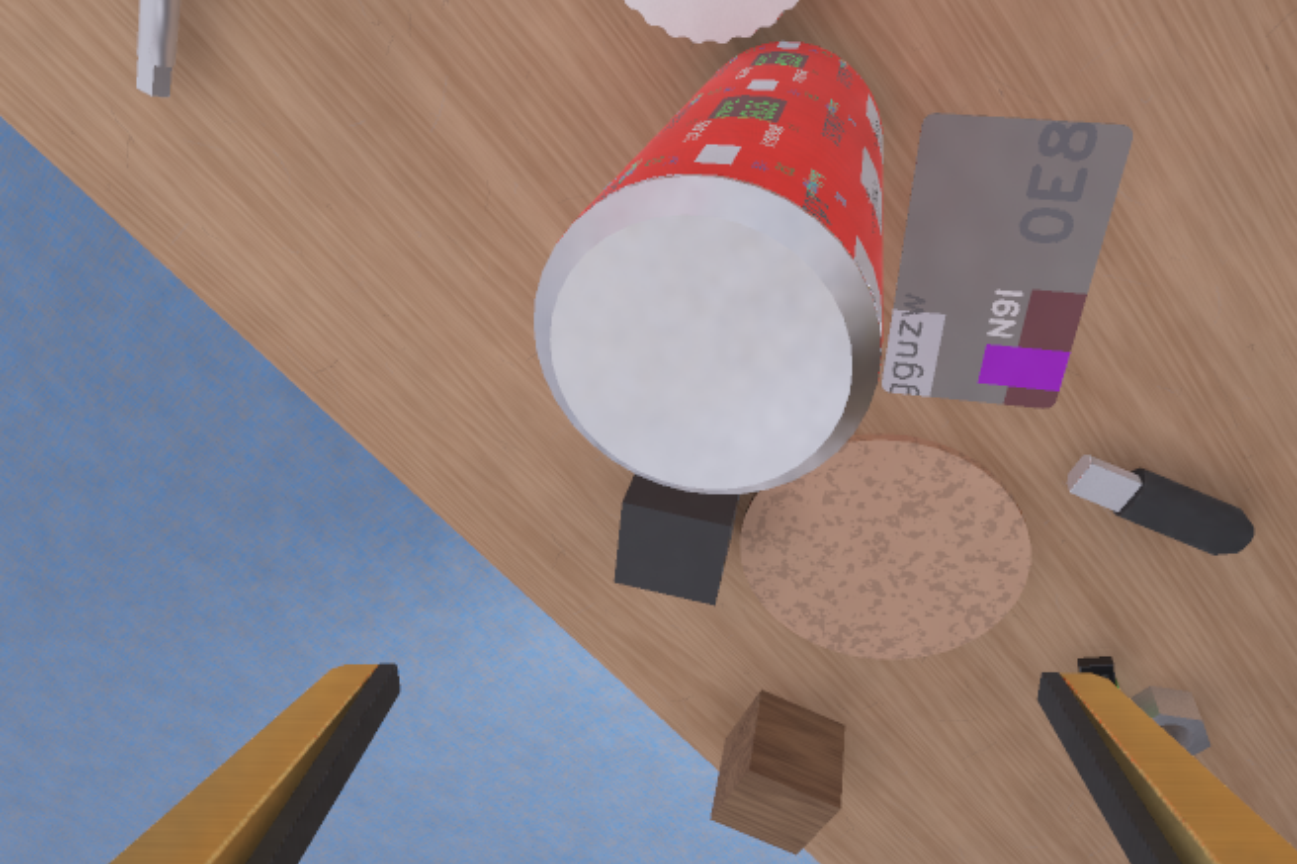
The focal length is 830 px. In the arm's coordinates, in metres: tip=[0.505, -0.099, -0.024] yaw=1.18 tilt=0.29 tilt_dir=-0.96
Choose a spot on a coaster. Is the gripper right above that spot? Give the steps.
Coaster: at (888, 548)
Going straight down, the gripper lands at: (758, 487)
Offset right in the image: about 0.034 m
Offset up in the image: about -0.115 m
Image right, in the arm's axes = (cos(yaw), sin(yaw)) = (cos(1.18), sin(1.18)) = (0.381, 0.925)
Image up, in the arm's axes = (-sin(yaw), cos(yaw)) = (-0.925, 0.381)
Move = offset right * image right + offset up * image up = 0.034 * (0.381, 0.925) + (-0.115) * (-0.925, 0.381) = (0.119, -0.012) m
Goal = tip + move = (0.505, -0.099) + (0.119, -0.012) = (0.624, -0.111) m
Length of the move = sqrt(0.119^2 + (-0.012)^2) = 0.120 m
Lined up (within 0.02 m)? 0.120 >= 0.02, so no
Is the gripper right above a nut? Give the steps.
Nut: at (1175, 712)
Going straight down, the gripper lands at: (758, 487)
Offset right in the image: about 0.145 m
Offset up in the image: about -0.171 m
Image right, in the arm's axes = (cos(yaw), sin(yaw)) = (cos(1.18), sin(1.18)) = (0.381, 0.925)
Image up, in the arm's axes = (-sin(yaw), cos(yaw)) = (-0.925, 0.381)
Move = offset right * image right + offset up * image up = 0.145 * (0.381, 0.925) + (-0.171) * (-0.925, 0.381) = (0.213, 0.069) m
Goal = tip + move = (0.505, -0.099) + (0.213, 0.069) = (0.718, -0.030) m
Length of the move = sqrt(0.213^2 + 0.069^2) = 0.224 m
Lined up (within 0.02 m)? 0.224 >= 0.02, so no
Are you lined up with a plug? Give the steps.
Plug: at (1163, 507)
Going straight down, the gripper lands at: (758, 487)
Offset right in the image: about 0.114 m
Offset up in the image: about -0.078 m
Image right, in the arm's axes = (cos(yaw), sin(yaw)) = (cos(1.18), sin(1.18)) = (0.381, 0.925)
Image up, in the arm's axes = (-sin(yaw), cos(yaw)) = (-0.925, 0.381)
Move = offset right * image right + offset up * image up = 0.114 * (0.381, 0.925) + (-0.078) * (-0.925, 0.381) = (0.116, 0.076) m
Goal = tip + move = (0.505, -0.099) + (0.116, 0.076) = (0.621, -0.023) m
Length of the move = sqrt(0.116^2 + 0.076^2) = 0.139 m
Lined up (within 0.02 m)? 0.139 >= 0.02, so no
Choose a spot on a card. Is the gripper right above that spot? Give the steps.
Card: at (999, 256)
Going straight down, the gripper lands at: (758, 487)
Offset right in the image: about 0.054 m
Offset up in the image: about -0.005 m (measured parallel to the ground, though from here the point appears above the landing spot)
Image right, in the arm's axes = (cos(yaw), sin(yaw)) = (cos(1.18), sin(1.18)) = (0.381, 0.925)
Image up, in the arm's axes = (-sin(yaw), cos(yaw)) = (-0.925, 0.381)
Move = offset right * image right + offset up * image up = 0.054 * (0.381, 0.925) + (-0.005) * (-0.925, 0.381) = (0.025, 0.048) m
Goal = tip + move = (0.505, -0.099) + (0.025, 0.048) = (0.530, -0.051) m
Length of the move = sqrt(0.025^2 + 0.048^2) = 0.054 m
Lined up (within 0.02 m)? 0.054 >= 0.02, so no
